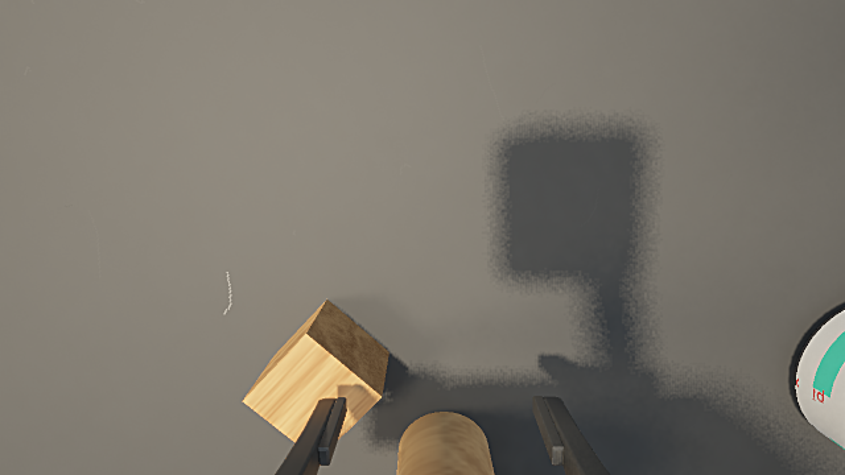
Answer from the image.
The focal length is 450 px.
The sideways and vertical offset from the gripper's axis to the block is three centimetres to the left and zero centimetres up.
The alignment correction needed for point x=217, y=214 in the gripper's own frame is seven centimetres to the left and four centimetres up.
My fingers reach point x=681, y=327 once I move eight centimetres to the right, zero centimetres up and four centimetres forward.
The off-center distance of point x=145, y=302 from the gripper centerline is ten centimetres to the left.
